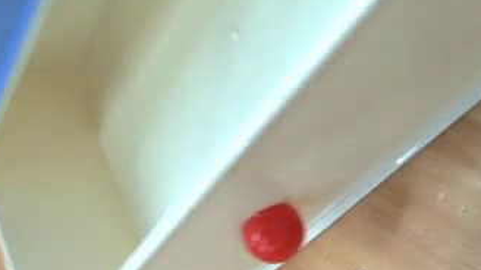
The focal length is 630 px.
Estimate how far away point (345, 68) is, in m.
0.129
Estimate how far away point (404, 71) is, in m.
0.141
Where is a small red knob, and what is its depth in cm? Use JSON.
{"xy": [274, 232], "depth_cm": 18.6}
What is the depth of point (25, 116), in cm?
30.9
